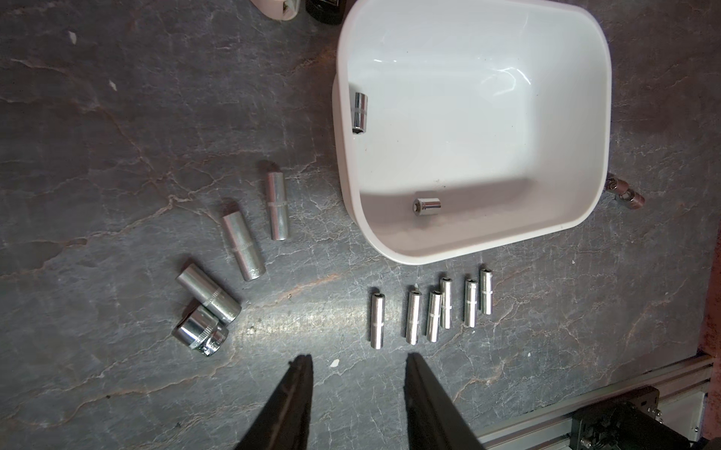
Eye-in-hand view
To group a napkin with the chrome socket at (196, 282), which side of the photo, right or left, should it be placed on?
Left
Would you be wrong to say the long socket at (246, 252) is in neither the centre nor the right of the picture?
No
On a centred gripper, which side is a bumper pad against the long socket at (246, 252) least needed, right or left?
Right
